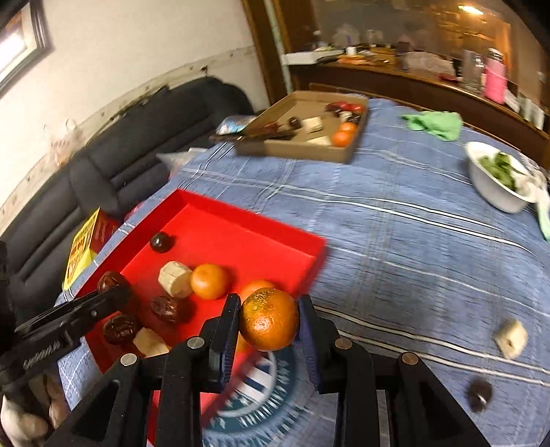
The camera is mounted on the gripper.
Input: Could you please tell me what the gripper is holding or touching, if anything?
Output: The gripper appears to be holding a round orange fruit between its black fingers.
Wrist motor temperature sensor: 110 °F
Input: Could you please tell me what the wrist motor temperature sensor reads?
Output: The wrist motor temperature sensor reads 110 °F.
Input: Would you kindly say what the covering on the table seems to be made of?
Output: It seems to be made of woven fabric.
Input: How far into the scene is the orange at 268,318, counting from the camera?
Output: 9.9 cm
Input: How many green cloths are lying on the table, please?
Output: Just one
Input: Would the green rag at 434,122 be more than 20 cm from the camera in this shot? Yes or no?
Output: yes
